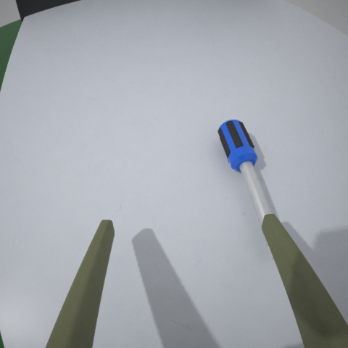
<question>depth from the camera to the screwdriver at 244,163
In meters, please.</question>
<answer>0.164 meters.</answer>
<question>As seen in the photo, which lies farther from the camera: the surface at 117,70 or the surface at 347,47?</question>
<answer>The surface at 347,47.</answer>
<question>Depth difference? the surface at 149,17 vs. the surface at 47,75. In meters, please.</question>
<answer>0.116 meters.</answer>
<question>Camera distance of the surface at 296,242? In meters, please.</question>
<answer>0.147 meters.</answer>
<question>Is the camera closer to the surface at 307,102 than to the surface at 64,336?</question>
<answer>No.</answer>
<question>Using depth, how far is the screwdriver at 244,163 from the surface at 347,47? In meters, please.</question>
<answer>0.524 meters.</answer>
